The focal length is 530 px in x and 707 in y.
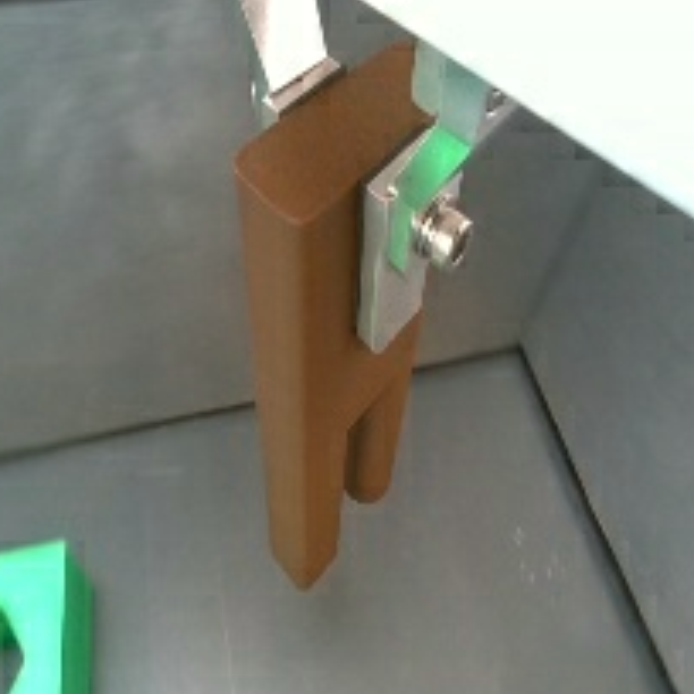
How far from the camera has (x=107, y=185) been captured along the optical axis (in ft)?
1.097

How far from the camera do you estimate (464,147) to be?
116 mm

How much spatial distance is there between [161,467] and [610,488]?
302 millimetres

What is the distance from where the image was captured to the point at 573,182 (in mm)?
418

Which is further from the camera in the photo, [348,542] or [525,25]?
[348,542]

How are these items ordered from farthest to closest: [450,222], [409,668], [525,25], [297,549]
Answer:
[409,668], [297,549], [450,222], [525,25]

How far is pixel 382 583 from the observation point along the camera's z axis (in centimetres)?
33.2

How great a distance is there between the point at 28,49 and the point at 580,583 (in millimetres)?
426

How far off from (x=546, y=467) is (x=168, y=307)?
278 mm

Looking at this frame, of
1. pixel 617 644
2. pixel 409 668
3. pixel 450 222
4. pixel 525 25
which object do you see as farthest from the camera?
pixel 617 644

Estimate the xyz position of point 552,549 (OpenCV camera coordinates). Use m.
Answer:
(0.137, 0.101, 0.354)

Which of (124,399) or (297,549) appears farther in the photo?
(124,399)

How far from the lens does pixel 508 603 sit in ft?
1.095

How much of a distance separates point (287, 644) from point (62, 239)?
236 millimetres

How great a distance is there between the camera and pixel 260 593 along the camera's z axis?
0.320m

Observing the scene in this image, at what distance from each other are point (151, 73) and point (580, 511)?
0.359 meters

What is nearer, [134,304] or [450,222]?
[450,222]

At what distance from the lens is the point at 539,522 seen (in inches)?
14.29

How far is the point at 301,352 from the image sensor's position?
0.142 metres

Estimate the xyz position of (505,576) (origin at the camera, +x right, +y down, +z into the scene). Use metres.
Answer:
(0.102, 0.111, 0.342)

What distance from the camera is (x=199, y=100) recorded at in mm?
342

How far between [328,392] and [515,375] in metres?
0.294

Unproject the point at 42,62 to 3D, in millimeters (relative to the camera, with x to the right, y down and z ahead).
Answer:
(-185, -130, 317)
